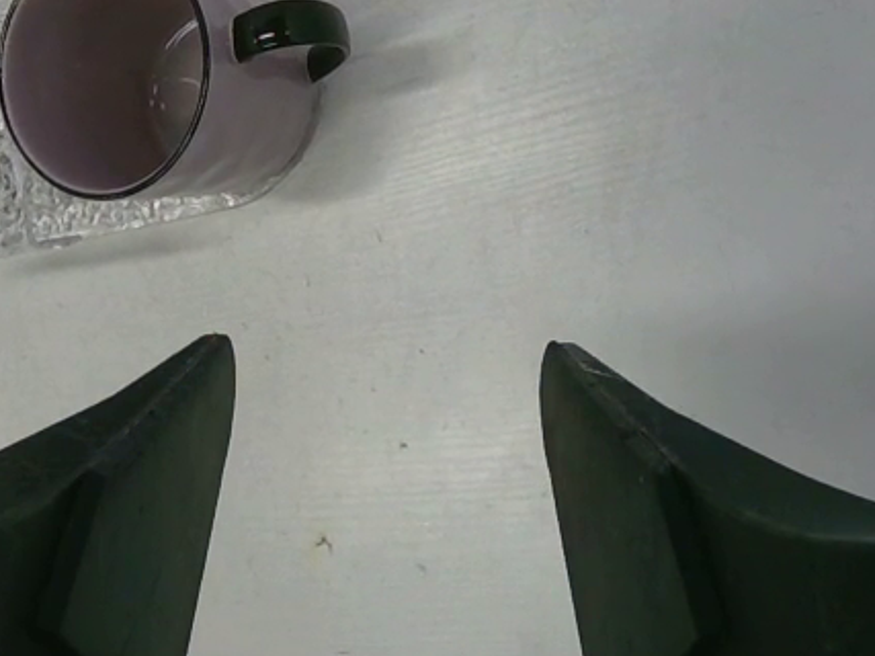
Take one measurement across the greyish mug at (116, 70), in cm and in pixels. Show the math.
Physical size ~ 11.6 cm
Edge pixels: (3, 33), (307, 134)
Apparent size = sqrt((307 - 3)**2 + (134 - 33)**2) = 320 px
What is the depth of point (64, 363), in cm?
39.7
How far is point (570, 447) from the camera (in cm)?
12.6
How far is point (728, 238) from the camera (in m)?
0.291
